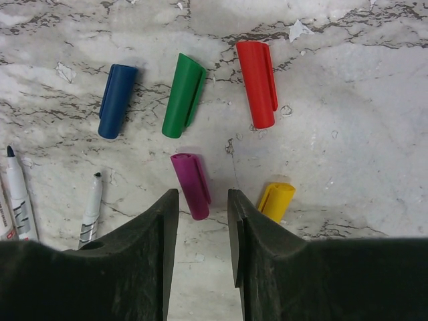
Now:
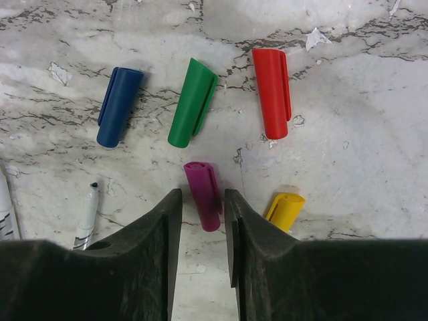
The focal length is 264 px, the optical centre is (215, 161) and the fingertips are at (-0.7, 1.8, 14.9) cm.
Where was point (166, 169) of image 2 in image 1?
[162, 160]
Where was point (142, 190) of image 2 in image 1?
[141, 180]
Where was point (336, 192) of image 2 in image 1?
[328, 182]
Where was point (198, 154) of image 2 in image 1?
[192, 145]
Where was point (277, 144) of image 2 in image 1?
[267, 134]
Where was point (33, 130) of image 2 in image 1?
[44, 125]
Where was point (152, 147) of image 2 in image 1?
[149, 139]
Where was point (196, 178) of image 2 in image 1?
[182, 168]
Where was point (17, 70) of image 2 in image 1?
[29, 70]
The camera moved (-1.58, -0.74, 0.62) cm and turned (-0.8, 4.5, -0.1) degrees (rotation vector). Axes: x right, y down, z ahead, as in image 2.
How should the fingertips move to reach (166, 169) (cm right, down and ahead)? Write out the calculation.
Same point in image 1: (162, 160)
Lens distortion: small
With the camera's turn undone = (162, 160) rotated by (0.8, -4.5, 0.1) degrees = (140, 156)
Shift in x = 140 - 166 = -26 px
Pixels from centre = 140 - 215 = -75 px
Depth = (focal length × move right - pixels from centre × move ahead) / shift = (264 × (-1.58) - (-75) × 0.62) / (-26) = (-417.12 - (-46.5)) / (-26) = -370.62 / (-26) = 14.3 cm
Right of the camera = (x - centre x) × depth / focal length = (166 - 215) × 14.3 / 264 = -2.7 cm
Down from the camera = (y - centre y) × depth / focal length = (169 - 161) × 14.3 / 264 = 0.4 cm
Offset = (right, down, depth) - fingertips = (-2.7, 0.4, 14.3) - (-0.7, 1.8, 14.9) = (-2.0, -1.4, -0.6) cm
Between the fingers? maybe
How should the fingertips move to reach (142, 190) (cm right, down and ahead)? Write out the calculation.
Same point in image 1: (141, 180)
Lens distortion: small
With the camera's turn undone = (141, 180) rotated by (0.8, -4.5, 0.1) degrees = (118, 177)
Shift in x = 118 - 142 = -24 px
Pixels from centre = 118 - 215 = -97 px
Depth = (focal length × move right - pixels from centre × move ahead) / shift = (264 × (-1.58) - (-97) × 0.62) / (-24) = (-417.12 - (-60.14)) / (-24) = -356.98 / (-24) = 14.9 cm
Right of the camera = (x - centre x) × depth / focal length = (142 - 215) × 14.9 / 264 = -4.1 cm
Down from the camera = (y - centre y) × depth / focal length = (190 - 161) × 14.9 / 264 = 1.6 cm
Offset = (right, down, depth) - fingertips = (-4.1, 1.6, 14.9) - (-0.7, 1.8, 14.9) = (-3.4, -0.2, 0.0) cm
Between the fingers? maybe
